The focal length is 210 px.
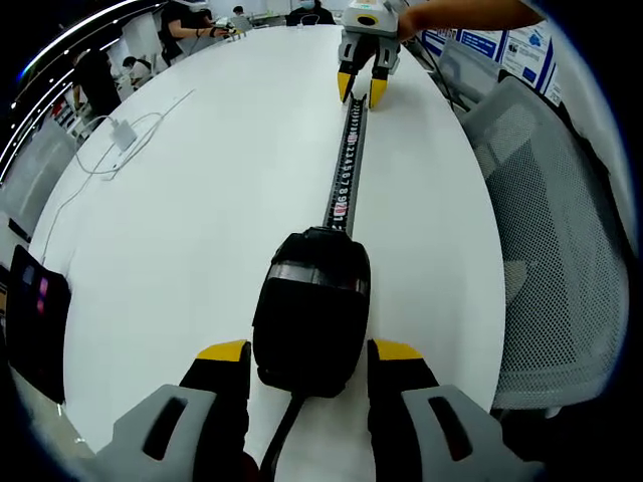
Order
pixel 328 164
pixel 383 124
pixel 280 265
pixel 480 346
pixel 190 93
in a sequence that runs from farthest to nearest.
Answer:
pixel 190 93 > pixel 383 124 > pixel 328 164 > pixel 480 346 > pixel 280 265

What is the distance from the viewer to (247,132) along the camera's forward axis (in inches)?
9.73

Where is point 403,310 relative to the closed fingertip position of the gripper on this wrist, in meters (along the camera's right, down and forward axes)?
(0.067, -0.004, 0.038)

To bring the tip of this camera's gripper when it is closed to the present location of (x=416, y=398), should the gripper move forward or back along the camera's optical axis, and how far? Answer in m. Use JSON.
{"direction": "back", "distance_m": 0.063}

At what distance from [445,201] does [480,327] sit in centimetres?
13.8

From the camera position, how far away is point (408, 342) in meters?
0.142

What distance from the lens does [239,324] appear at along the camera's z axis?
149 millimetres

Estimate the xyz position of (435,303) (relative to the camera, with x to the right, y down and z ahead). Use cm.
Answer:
(10.2, 5.2, 15.4)

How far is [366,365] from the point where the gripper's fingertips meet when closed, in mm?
52

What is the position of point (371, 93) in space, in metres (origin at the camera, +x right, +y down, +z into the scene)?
(0.083, -0.221, 0.248)

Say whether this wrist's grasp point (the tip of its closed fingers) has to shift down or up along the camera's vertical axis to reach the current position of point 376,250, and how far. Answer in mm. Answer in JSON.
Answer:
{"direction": "up", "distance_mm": 52}

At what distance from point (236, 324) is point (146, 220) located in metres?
0.172

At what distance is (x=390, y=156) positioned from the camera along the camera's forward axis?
223 millimetres

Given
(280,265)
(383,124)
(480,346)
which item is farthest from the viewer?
(383,124)

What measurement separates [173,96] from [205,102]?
19.8 cm

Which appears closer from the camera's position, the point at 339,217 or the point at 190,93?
the point at 339,217

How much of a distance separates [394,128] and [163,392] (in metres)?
0.339

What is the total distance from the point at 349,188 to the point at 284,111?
179 mm

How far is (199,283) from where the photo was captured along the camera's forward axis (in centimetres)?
16.2

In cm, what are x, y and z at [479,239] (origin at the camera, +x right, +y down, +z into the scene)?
(17.8, -0.4, 17.8)

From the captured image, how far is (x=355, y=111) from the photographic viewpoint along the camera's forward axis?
0.252 metres

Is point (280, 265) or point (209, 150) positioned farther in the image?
point (209, 150)

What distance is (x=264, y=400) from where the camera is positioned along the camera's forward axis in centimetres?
12.3

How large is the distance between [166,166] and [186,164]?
4.0cm

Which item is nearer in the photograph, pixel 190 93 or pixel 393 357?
pixel 393 357

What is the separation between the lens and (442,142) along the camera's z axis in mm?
243

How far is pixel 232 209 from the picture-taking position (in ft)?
0.633
